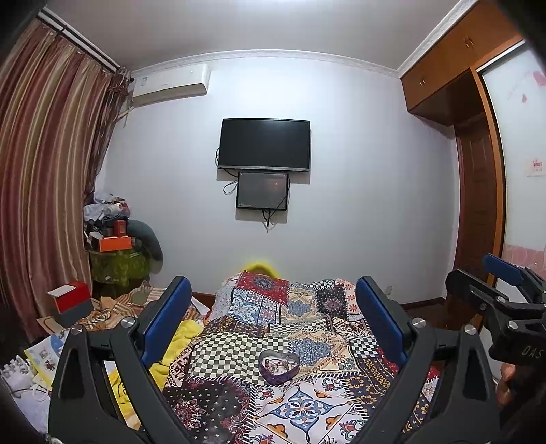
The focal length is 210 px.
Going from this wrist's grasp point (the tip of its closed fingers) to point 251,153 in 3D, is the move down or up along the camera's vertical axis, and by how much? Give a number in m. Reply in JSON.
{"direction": "up", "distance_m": 0.560}

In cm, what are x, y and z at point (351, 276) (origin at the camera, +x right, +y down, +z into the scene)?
(69.4, 50.3, 172.9)

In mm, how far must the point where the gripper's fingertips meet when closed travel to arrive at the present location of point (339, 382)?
410

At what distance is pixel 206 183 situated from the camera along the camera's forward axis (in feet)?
5.522

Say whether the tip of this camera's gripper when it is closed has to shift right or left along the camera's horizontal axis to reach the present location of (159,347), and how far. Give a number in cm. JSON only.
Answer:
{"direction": "left", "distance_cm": 5.2}

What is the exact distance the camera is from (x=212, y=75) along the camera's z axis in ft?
5.333

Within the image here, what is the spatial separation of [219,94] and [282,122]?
2.196 ft

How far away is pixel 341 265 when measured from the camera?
1.721 m

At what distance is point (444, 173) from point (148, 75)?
328.6 centimetres

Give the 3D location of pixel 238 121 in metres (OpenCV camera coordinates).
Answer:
(-0.292, -0.810, 1.583)

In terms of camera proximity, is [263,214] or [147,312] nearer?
[147,312]

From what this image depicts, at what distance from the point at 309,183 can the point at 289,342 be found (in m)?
1.344

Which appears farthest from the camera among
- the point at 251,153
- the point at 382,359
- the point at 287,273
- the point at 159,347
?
the point at 287,273

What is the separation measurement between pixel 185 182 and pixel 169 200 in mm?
224

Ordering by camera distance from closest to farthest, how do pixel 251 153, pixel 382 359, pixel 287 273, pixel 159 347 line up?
1. pixel 159 347
2. pixel 382 359
3. pixel 251 153
4. pixel 287 273

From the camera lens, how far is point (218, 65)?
63.67 inches

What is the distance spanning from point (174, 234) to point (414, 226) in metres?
2.228

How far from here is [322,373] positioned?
37.5 cm

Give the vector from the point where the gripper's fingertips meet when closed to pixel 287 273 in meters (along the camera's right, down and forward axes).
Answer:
(0.115, 0.413, 1.599)

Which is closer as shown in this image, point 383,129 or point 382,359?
point 382,359

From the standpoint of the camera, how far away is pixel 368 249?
5.604 ft

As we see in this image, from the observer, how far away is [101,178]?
1.626 meters

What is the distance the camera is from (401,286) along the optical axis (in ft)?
5.696

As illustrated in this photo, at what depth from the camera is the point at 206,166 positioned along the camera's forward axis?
5.495 feet

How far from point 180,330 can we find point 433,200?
2.295 meters

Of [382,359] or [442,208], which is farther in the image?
[442,208]

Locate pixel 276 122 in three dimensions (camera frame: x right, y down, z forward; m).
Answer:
(0.025, -0.790, 1.582)
